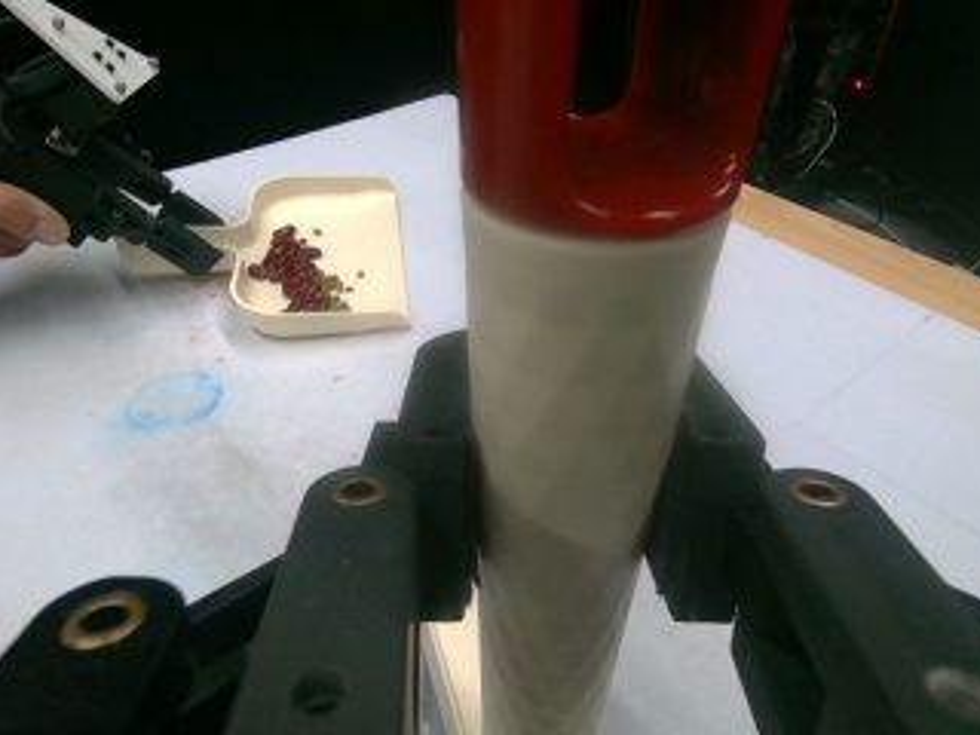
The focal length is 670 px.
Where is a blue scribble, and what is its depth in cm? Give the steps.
Position in the image: (179, 399)
Edge pixels: (128, 406), (221, 392)
Span in the image = √((221 - 128)² + (406 - 392)²) = 94 px
Actual span ≈ 4.9 cm
Depth = focal length × actual span / span in the image = 670 × 4.9 / 94 = 34.9 cm
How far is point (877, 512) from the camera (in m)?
0.068
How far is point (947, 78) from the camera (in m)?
1.602
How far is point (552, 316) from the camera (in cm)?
6.3
